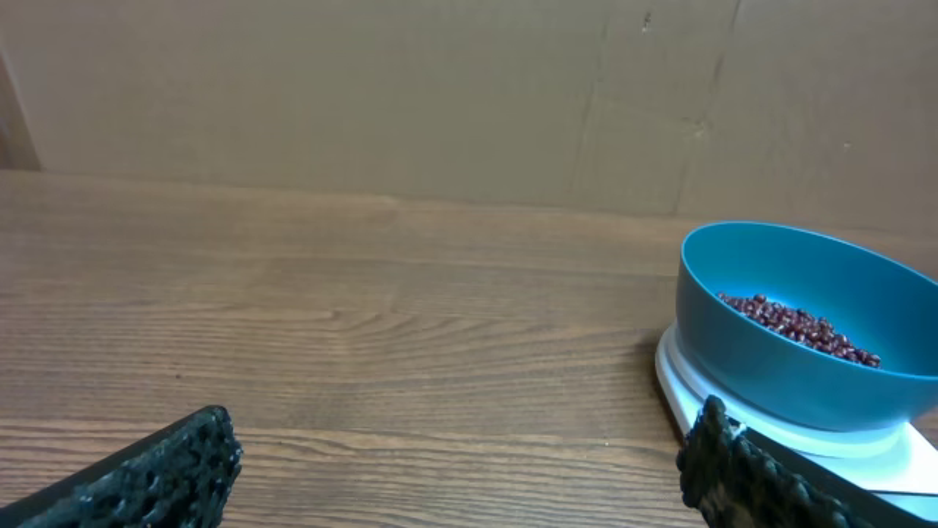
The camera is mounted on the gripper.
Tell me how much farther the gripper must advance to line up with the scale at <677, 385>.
184 millimeters
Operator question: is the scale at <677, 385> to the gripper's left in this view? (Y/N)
N
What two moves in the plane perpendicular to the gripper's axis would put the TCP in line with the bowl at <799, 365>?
171 millimeters right, 82 millimeters down
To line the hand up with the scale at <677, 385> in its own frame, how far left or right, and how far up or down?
141 millimeters right, 143 millimeters down
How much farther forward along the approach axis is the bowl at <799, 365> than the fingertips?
126 millimeters
